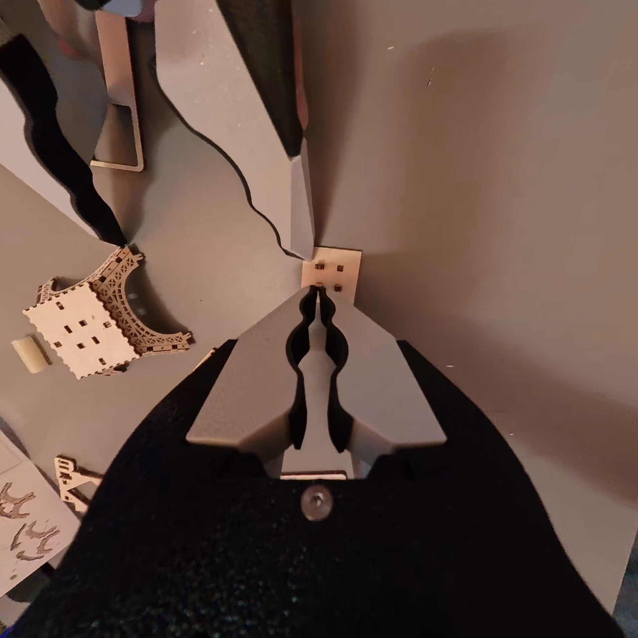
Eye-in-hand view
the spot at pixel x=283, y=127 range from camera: 7.7 centimetres.
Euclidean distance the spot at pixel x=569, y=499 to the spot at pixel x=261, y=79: 31.5 centimetres.
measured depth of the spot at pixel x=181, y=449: 6.3 centimetres.
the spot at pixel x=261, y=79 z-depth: 6.8 centimetres.
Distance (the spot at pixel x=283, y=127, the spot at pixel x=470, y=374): 16.9 centimetres.
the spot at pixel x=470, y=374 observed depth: 17.2 centimetres.
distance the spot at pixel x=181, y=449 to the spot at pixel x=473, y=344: 16.3 centimetres.
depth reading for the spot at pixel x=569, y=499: 20.3 centimetres.
